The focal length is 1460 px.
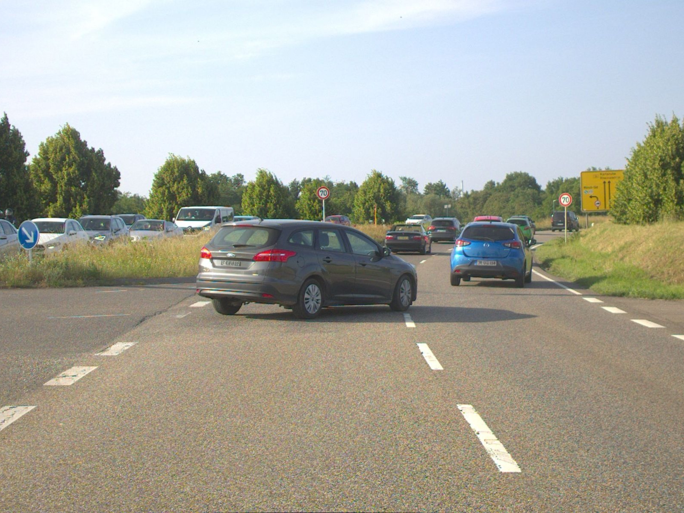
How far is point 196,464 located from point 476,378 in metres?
5.53

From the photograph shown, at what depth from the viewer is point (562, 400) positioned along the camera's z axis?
41.2 feet

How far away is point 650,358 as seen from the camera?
55.1ft

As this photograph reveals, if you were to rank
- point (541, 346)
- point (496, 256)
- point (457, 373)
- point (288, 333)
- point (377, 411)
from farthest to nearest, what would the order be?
point (496, 256) > point (288, 333) > point (541, 346) > point (457, 373) > point (377, 411)

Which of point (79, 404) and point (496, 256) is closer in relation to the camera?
point (79, 404)

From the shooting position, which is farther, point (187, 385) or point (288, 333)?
point (288, 333)

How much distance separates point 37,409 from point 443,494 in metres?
4.48

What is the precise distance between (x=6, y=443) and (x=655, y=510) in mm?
4403

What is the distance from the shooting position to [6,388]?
1298 centimetres

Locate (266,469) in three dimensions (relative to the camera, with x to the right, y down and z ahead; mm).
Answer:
(-465, 1297, 8972)

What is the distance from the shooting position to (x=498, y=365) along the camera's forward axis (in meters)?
15.6

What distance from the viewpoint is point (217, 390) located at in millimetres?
13067

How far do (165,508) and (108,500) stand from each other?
32 centimetres

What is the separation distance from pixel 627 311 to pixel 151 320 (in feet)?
27.3

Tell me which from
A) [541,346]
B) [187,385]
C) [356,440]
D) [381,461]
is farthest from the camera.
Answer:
[541,346]

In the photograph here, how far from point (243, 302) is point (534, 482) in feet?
45.1

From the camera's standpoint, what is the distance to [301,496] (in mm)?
8160

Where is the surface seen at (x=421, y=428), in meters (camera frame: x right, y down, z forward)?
(0.58, 1.26, 10.80)

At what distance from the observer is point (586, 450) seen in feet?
32.9

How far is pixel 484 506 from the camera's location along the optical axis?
7962 millimetres

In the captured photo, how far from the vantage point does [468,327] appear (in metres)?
21.0

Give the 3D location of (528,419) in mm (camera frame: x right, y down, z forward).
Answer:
(1445, 1256, 11400)

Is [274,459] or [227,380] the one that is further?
[227,380]
